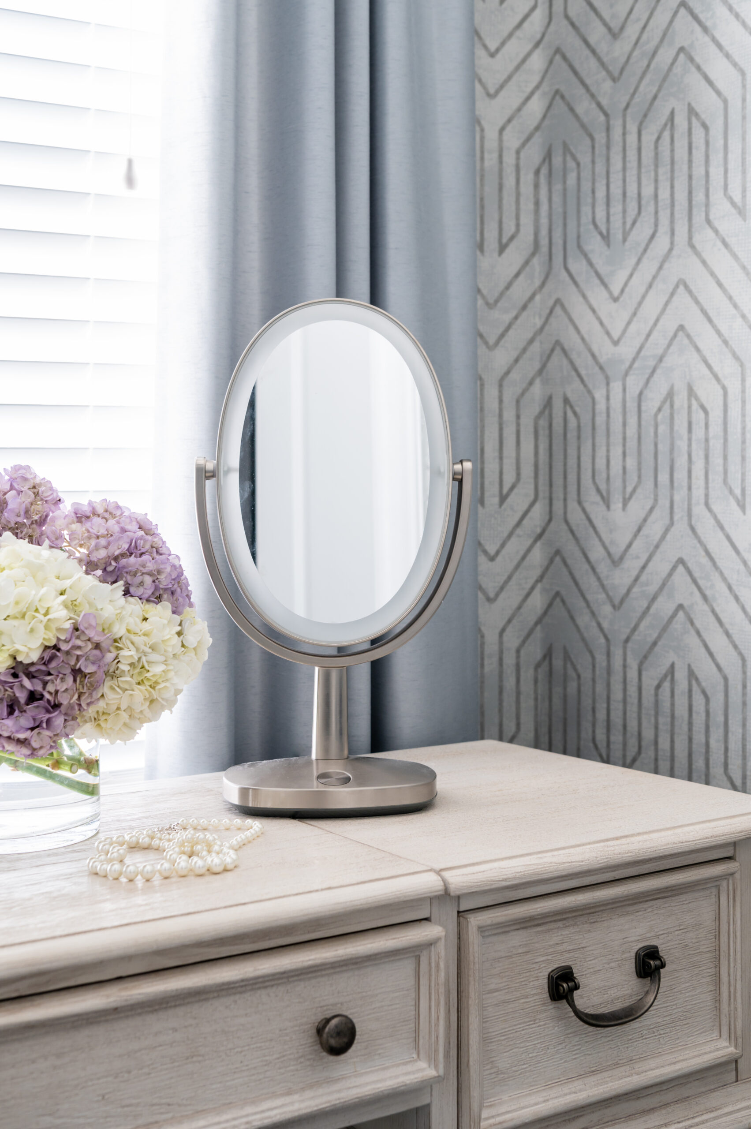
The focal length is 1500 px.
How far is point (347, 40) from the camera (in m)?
1.44
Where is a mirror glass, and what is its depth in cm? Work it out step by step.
Location: (332, 472)
Endpoints: (332, 641), (335, 299)
Size in pixels = √((335 - 332)² + (641 - 299)²) = 342 px
Physical size ≈ 28.4 cm
Depth = focal length × physical size / size in pixels = 1500 × 28.4 / 342 = 124.6 cm
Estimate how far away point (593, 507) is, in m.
1.64
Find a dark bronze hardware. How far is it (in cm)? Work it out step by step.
Location: (618, 1014)
Endpoints: (554, 1002), (659, 980)
Size in pixels = √((659 - 554)² + (1002 - 980)²) = 107 px
Physical size ≈ 7.7 cm
Depth = focal length × physical size / size in pixels = 1500 × 7.7 / 107 = 107.9 cm
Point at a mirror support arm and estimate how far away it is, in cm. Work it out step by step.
Location: (367, 652)
Endpoints: (211, 581), (455, 573)
Size in pixels = √((455 - 211)² + (581 - 573)²) = 244 px
Physical size ≈ 20.2 cm
Depth = focal length × physical size / size in pixels = 1500 × 20.2 / 244 = 124.2 cm
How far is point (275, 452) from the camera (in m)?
1.23
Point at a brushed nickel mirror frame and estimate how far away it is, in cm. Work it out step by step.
Location: (331, 665)
Endpoints: (322, 814), (367, 308)
Size in pixels = √((367 - 322)² + (814 - 308)²) = 508 px
Physical size ≈ 41.1 cm
Depth = focal length × physical size / size in pixels = 1500 × 41.1 / 508 = 121.4 cm
